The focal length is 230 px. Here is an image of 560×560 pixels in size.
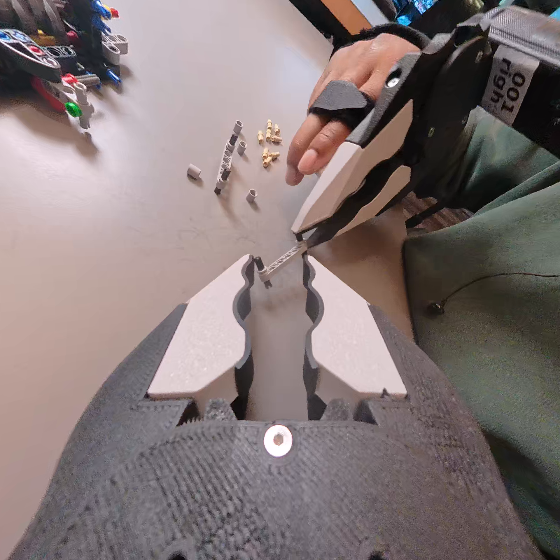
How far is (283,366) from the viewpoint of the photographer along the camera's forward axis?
158 millimetres

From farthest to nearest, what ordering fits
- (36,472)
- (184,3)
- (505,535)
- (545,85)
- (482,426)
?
(184,3)
(482,426)
(545,85)
(36,472)
(505,535)

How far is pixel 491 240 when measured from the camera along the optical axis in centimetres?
23.5

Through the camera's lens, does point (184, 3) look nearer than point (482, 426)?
No

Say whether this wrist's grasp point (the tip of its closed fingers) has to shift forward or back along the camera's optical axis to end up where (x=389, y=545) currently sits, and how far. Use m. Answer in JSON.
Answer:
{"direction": "back", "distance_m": 0.115}

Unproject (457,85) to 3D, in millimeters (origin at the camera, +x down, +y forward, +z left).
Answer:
(-121, 145, -110)

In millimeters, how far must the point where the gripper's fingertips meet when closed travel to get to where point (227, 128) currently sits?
150

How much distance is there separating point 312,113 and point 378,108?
0.049m

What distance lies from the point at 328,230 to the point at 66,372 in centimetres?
16.5

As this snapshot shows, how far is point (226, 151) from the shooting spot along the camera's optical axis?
0.190 m

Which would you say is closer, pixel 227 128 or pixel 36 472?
pixel 36 472

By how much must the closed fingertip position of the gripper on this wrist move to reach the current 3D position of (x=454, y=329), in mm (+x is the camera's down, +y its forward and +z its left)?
(62, 73, -167)

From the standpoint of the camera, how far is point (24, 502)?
8.3 centimetres

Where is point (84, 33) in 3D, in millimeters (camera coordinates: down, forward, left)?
(-157, 150, 125)

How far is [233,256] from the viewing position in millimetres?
169

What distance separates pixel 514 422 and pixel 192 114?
13.85 inches

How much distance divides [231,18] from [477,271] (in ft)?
1.383

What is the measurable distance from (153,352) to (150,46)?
0.269 metres

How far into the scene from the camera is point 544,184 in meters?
0.241

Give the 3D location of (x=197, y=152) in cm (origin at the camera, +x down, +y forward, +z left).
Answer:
(-10.2, 18.8, 6.6)

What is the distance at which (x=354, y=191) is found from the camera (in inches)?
6.24

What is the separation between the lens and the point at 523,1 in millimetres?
767

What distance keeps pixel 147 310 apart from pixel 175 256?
0.038 meters

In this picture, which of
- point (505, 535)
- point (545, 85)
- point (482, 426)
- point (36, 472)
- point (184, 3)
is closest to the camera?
point (505, 535)

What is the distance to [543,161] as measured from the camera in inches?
10.26

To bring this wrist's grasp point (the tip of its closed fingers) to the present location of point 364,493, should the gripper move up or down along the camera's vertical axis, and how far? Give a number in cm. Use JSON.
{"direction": "down", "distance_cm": 5.3}
